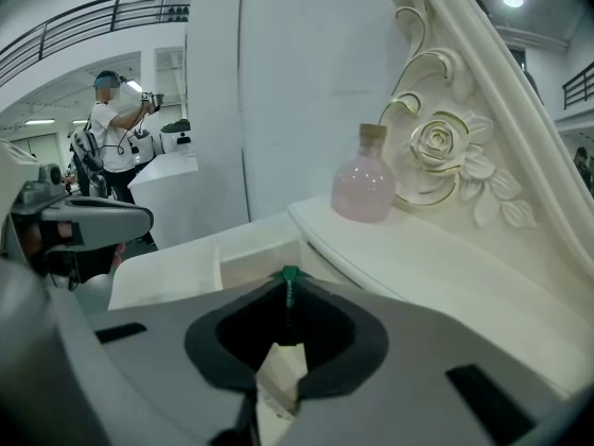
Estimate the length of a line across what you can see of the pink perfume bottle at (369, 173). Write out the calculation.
True span ~ 6.3 cm
Edge pixels: (339, 169), (394, 177)
Span in pixels = sqrt((394 - 339)**2 + (177 - 169)**2) = 56 px
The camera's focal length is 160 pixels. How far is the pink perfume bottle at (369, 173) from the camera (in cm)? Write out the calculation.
Distance from the camera = focal length * true span / span in pixels = 160 * 6.3 / 56 = 18.0 cm
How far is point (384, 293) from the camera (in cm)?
9.7
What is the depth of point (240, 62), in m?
0.609
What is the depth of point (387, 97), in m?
0.198
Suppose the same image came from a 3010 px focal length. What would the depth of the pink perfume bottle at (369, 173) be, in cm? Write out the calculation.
Distance from the camera = focal length * true span / span in pixels = 3010 * 6.3 / 56 = 338.6 cm
